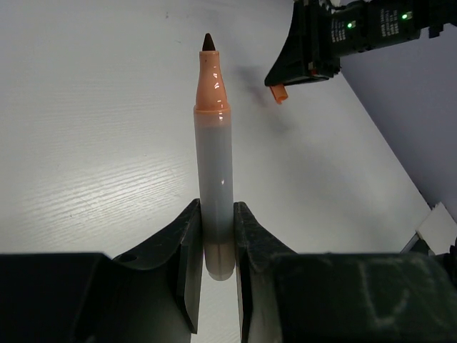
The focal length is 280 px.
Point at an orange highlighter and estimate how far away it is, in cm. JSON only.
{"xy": [211, 110], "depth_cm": 10.0}
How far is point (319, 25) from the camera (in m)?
0.357
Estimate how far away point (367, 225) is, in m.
0.468
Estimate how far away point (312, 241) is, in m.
0.383
